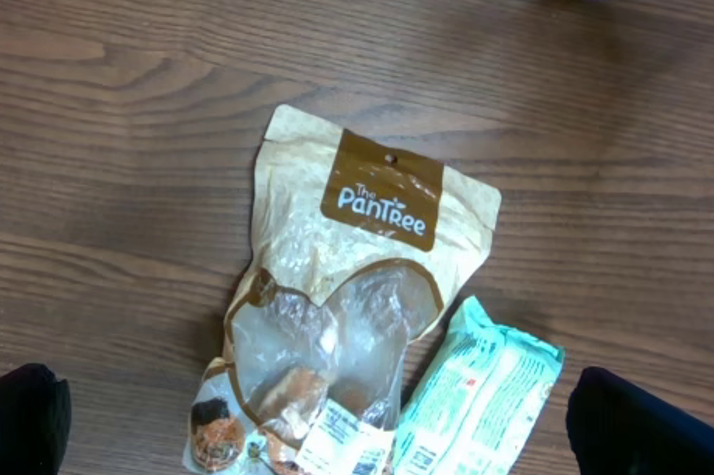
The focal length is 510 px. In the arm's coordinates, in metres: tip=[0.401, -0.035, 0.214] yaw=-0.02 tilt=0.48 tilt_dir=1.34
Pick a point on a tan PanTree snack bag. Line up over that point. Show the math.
Tan PanTree snack bag: at (374, 221)
Where the gripper would land: (266, 279)
Error right in the image ≈ 0.060 m
Error up in the image ≈ 0.034 m
Image right, in the arm's axes = (cos(yaw), sin(yaw)) = (cos(-0.02), sin(-0.02)) = (1.000, -0.020)
Image up, in the arm's axes = (-sin(yaw), cos(yaw)) = (0.020, 1.000)
Move = error right * image right + error up * image up = 0.060 * (1.000, -0.020) + 0.034 * (0.020, 1.000) = (0.061, 0.033) m
Goal = tip + move = (0.401, -0.035) + (0.061, 0.033) = (0.462, -0.002) m
Distance to move = sqrt(0.061^2 + 0.033^2) = 0.069 m
Lined up to begin with (within 0.02 m)? 0.069 >= 0.02, so no
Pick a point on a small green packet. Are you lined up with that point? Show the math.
Small green packet: at (481, 393)
Where the gripper would land: (266, 279)
Error right in the image ≈ 0.130 m
Error up in the image ≈ -0.069 m
Image right, in the arm's axes = (cos(yaw), sin(yaw)) = (cos(-0.02), sin(-0.02)) = (1.000, -0.020)
Image up, in the arm's axes = (-sin(yaw), cos(yaw)) = (0.020, 1.000)
Move = error right * image right + error up * image up = 0.130 * (1.000, -0.020) + (-0.069) * (0.020, 1.000) = (0.129, -0.072) m
Goal = tip + move = (0.401, -0.035) + (0.129, -0.072) = (0.530, -0.107) m
Distance to move = sqrt(0.129^2 + (-0.072)^2) = 0.148 m
Lined up (within 0.02 m)? 0.148 >= 0.02, so no
